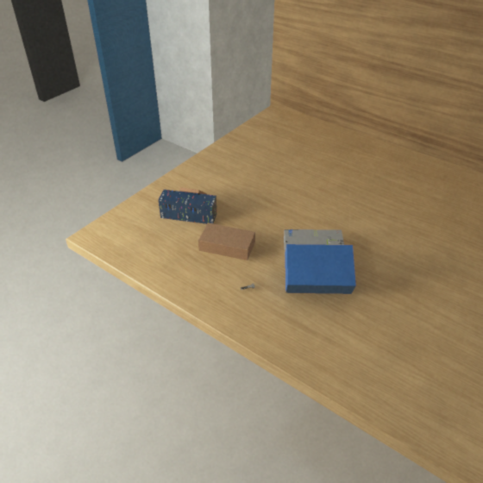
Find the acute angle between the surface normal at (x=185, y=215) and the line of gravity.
90°

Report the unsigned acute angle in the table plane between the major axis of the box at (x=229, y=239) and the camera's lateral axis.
16°

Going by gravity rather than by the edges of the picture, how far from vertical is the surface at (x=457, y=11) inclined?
0°

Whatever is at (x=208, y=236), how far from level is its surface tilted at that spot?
1°

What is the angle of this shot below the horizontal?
41°

